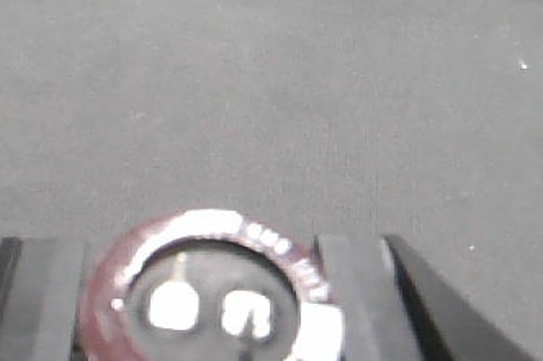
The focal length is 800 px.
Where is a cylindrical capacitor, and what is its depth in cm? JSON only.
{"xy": [211, 327], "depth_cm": 9.0}
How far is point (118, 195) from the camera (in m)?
0.57
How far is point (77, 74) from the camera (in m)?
0.68
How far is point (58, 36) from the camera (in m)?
0.73
